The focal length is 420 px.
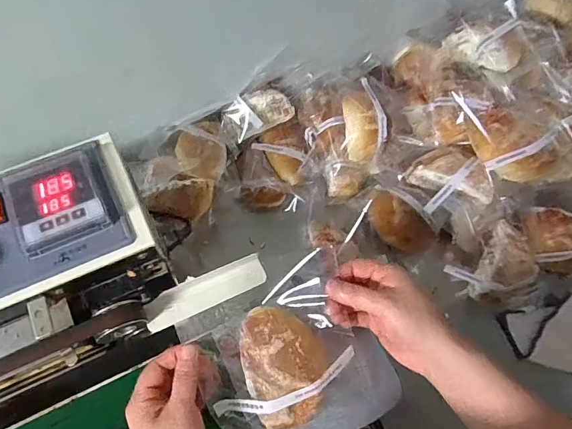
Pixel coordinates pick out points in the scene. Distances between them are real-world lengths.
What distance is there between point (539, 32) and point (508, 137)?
0.240 m

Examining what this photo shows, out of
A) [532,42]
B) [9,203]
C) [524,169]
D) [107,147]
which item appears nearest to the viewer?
[9,203]

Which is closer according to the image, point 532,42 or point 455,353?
point 455,353

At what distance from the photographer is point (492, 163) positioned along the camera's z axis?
1.860 feet

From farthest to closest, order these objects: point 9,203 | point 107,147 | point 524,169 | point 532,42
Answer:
1. point 532,42
2. point 524,169
3. point 107,147
4. point 9,203

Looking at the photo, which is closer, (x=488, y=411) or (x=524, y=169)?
(x=488, y=411)

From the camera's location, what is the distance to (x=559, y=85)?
645 millimetres

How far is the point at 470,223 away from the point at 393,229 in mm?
100

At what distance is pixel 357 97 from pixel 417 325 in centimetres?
35.8

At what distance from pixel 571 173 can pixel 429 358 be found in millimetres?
451

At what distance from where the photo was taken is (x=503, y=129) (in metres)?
0.569

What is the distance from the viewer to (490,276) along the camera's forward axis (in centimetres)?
60.2

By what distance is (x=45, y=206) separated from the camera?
1.142 feet

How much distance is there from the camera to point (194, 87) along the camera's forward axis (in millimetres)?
776

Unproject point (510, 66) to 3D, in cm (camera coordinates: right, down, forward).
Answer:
(32.1, -21.4, 63.7)

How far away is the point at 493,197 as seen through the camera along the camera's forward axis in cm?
58.0

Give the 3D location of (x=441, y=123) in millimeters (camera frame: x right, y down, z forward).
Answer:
(223, -131, 628)

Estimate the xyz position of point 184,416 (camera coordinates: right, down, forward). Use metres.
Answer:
(-0.082, 0.161, 0.324)

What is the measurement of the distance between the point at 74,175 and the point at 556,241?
0.643 meters

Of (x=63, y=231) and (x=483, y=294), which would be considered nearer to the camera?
(x=63, y=231)

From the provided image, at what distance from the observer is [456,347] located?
0.352m

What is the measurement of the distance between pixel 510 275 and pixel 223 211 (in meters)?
0.423

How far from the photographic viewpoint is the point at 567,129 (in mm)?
605
